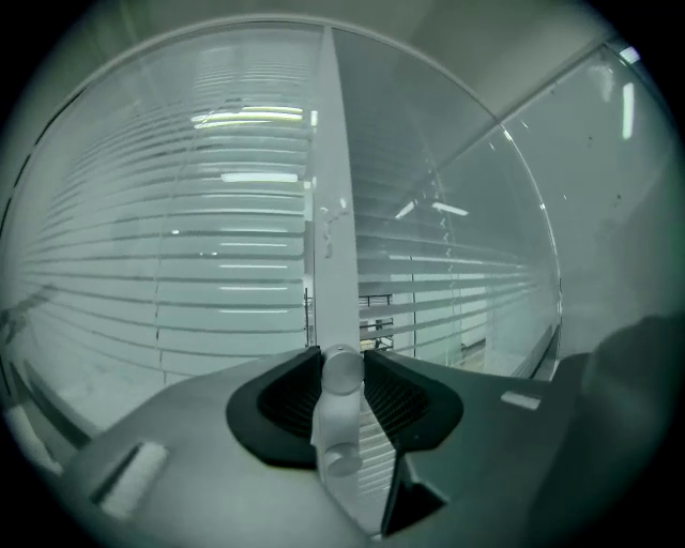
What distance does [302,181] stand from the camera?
0.169 metres

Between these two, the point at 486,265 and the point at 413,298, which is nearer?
the point at 413,298

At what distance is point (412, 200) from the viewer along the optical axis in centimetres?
21.4

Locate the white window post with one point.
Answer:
(330,193)

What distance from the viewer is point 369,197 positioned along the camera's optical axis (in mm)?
194

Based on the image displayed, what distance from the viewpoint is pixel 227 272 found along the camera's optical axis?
0.138m

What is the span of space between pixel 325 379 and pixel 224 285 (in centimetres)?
12.5

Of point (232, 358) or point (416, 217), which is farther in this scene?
point (416, 217)

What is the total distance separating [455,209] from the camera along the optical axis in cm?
24.3

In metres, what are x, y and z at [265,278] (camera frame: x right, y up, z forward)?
(-0.074, -0.008, 0.148)

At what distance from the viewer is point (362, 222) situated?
0.184m

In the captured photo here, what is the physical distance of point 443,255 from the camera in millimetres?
215

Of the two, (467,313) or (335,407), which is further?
(467,313)

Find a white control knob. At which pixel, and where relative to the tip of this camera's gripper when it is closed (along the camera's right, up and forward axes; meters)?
[343, 377], offset (-0.007, -0.020, -0.011)

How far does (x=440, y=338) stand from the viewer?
194mm

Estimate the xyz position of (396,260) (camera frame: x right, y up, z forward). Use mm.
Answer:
(66, 12, 190)

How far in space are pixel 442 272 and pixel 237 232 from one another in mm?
262

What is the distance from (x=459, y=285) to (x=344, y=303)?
206 millimetres

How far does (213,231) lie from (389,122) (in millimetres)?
345
